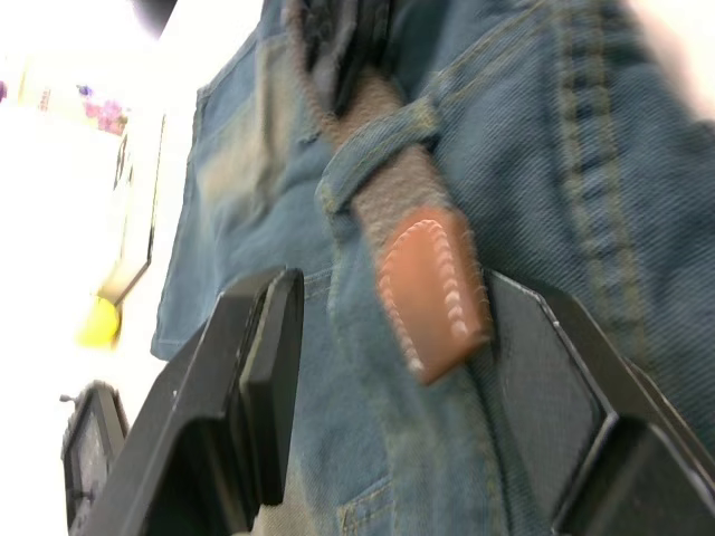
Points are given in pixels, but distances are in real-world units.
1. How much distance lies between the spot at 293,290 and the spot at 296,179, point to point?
A string stretched from the spot at 293,290 to the spot at 296,179 would measure 16.1 centimetres.
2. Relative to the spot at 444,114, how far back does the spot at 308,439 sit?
The depth gap between the spot at 444,114 and the farther spot at 308,439 is 5.0 centimetres.
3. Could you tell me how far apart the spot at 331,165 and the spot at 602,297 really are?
Between the spot at 331,165 and the spot at 602,297, the distance is 9.0 centimetres.
